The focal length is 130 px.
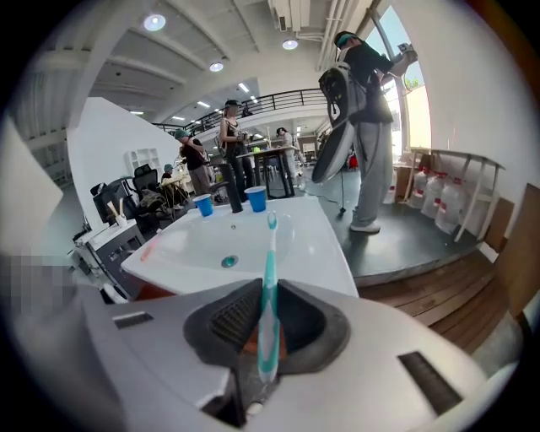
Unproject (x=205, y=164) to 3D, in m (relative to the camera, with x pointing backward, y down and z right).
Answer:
(-2.063, -0.917, -1.215)

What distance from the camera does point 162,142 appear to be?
9.765ft

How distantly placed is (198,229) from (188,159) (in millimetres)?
2150

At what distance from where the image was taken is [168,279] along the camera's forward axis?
0.197 m

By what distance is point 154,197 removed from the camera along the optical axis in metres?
1.607

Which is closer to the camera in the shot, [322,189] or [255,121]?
[322,189]

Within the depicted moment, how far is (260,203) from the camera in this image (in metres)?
0.424

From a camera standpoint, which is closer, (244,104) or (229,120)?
(229,120)

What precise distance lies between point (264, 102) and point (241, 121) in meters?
1.300

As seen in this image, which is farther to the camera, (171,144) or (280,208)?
(171,144)

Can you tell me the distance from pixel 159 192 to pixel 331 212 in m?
2.755

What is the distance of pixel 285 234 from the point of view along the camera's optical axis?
0.971ft

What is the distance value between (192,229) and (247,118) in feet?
19.721

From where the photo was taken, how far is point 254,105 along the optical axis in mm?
4485

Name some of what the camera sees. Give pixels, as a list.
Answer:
- teal toothbrush [268, 287]

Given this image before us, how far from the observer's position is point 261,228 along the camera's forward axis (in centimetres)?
36.5

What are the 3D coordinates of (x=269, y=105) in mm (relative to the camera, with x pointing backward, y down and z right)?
(-4416, -4665, -116)

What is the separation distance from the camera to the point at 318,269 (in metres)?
0.188
